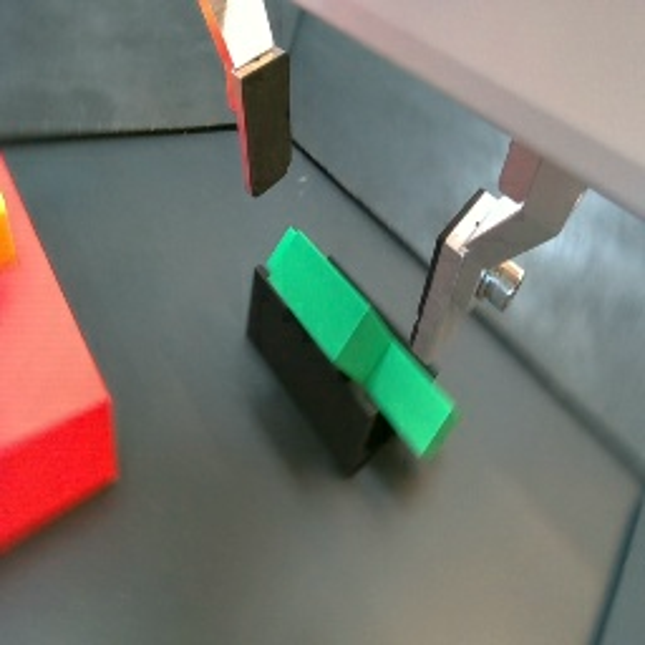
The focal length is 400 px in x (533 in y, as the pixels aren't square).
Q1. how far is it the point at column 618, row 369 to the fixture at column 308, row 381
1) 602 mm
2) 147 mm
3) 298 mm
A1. 3)

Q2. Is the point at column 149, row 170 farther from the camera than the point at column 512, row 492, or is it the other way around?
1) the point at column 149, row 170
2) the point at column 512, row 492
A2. 1)

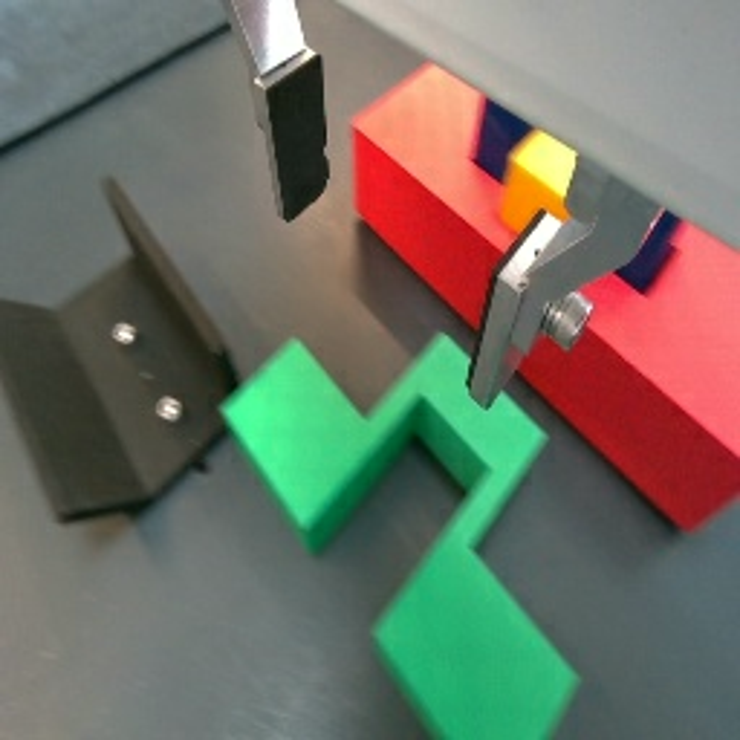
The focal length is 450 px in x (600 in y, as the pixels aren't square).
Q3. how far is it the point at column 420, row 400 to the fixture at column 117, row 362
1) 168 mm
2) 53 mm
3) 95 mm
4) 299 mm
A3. 1)

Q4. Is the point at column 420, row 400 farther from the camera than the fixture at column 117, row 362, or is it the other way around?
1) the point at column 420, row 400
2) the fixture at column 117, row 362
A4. 2)

